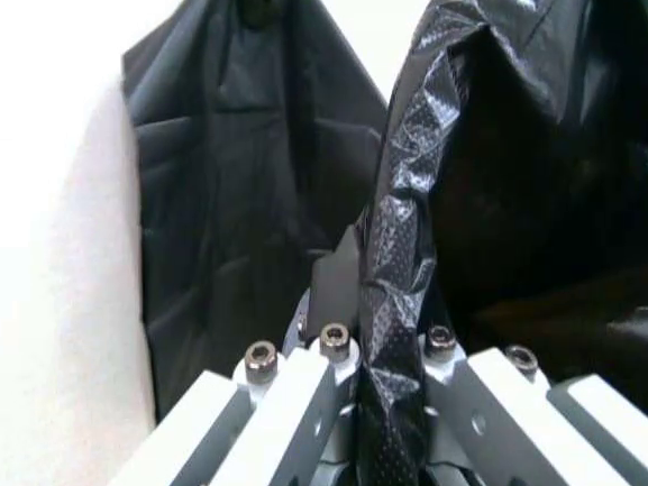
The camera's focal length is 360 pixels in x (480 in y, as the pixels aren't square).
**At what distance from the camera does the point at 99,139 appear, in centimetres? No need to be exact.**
31 centimetres

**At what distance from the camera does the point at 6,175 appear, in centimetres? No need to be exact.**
28 centimetres

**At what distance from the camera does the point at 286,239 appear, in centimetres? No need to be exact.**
42 centimetres

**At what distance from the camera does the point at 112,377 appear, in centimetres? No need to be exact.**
35 centimetres

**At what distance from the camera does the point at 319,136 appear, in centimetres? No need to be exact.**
40 centimetres

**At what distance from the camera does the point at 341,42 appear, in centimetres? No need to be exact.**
38 centimetres

